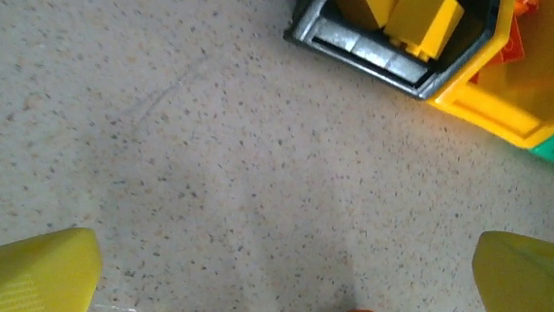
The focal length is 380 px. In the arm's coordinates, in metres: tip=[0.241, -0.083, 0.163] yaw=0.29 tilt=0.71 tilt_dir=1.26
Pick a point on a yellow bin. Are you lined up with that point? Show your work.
Yellow bin: at (531, 116)
Where the gripper would land, going straight down: (178, 187)
Offset right in the picture ≈ 0.267 m
Offset up in the picture ≈ 0.049 m
Picture right, in the arm's axes = (cos(yaw), sin(yaw)) = (cos(0.29), sin(0.29)) = (0.958, 0.286)
Picture up, in the arm's axes = (-sin(yaw), cos(yaw)) = (-0.286, 0.958)
Move = offset right · picture right + offset up · picture up = 0.267 · (0.958, 0.286) + 0.049 · (-0.286, 0.958) = (0.242, 0.123) m
Goal = tip + move = (0.241, -0.083) + (0.242, 0.123) = (0.483, 0.040) m
Distance to move = √(0.242² + 0.123²) = 0.271 m
Lined up (within 0.02 m)? 0.271 ≥ 0.02, so no
